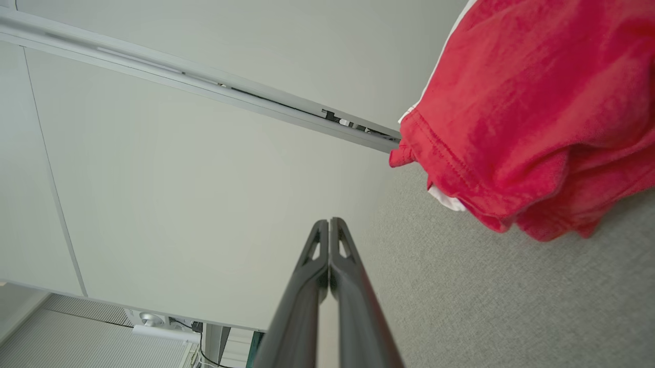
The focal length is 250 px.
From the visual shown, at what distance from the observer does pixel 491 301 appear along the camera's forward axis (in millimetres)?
180

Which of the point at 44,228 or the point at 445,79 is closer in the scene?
the point at 445,79

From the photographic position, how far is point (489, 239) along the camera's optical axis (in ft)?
0.644

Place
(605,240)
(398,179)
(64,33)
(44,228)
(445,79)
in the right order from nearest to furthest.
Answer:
(605,240) < (445,79) < (398,179) < (64,33) < (44,228)

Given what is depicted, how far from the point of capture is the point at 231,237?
85.8 cm

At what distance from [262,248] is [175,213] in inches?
11.84

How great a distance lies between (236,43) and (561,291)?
715 mm

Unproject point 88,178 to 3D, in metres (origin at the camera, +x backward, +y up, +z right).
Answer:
(-0.742, 0.077, -0.723)

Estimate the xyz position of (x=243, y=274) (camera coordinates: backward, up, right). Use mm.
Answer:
(-939, -262, -312)

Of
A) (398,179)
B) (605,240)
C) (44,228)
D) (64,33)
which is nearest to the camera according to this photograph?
(605,240)

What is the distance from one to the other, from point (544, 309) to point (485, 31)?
175 millimetres

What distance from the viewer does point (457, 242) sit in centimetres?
22.9

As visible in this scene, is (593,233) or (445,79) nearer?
(593,233)

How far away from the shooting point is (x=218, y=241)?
0.864m

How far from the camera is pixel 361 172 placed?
0.743m

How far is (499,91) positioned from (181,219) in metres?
0.896

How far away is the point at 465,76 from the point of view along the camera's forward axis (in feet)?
0.527

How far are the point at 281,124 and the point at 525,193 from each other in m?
0.640

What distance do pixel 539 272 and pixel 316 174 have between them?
629mm

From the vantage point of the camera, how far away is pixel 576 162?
0.366 ft

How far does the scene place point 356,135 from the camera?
0.697m

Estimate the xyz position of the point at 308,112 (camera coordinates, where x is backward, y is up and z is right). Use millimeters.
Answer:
(-669, 244, -50)

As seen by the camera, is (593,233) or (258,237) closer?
(593,233)
